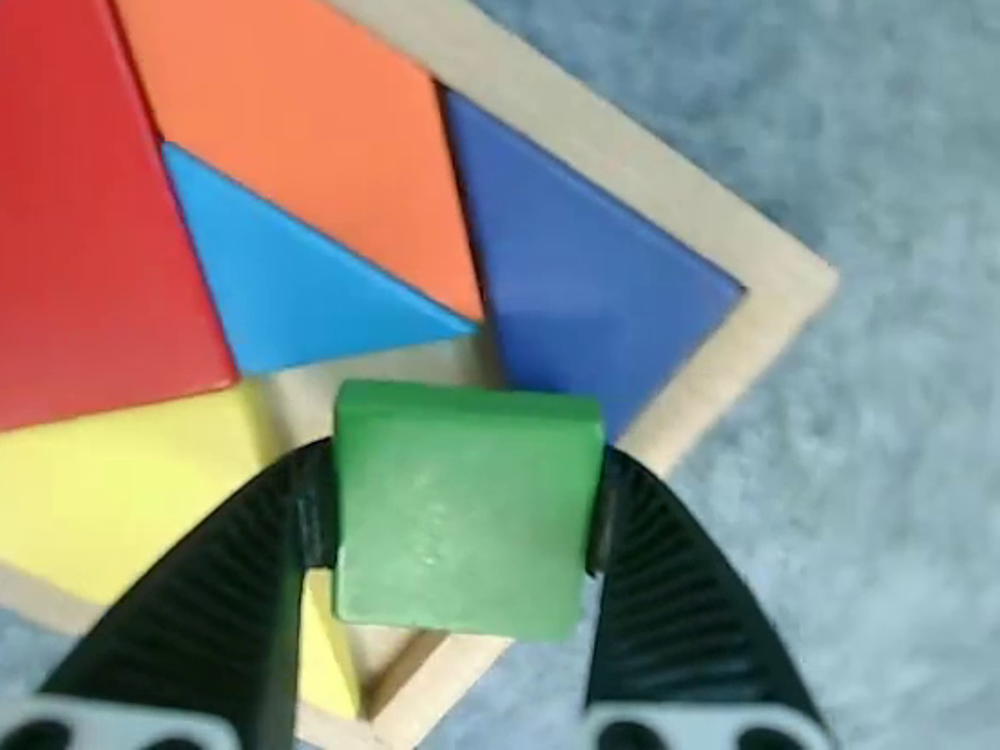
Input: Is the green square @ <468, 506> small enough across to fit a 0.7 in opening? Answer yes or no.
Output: no
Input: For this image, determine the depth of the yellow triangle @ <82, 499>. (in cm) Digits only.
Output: 12.8
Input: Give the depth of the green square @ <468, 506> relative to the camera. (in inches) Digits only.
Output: 4.3
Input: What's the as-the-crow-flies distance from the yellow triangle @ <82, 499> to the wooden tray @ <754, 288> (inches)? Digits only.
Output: 4.2
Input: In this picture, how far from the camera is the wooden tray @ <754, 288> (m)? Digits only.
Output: 0.115
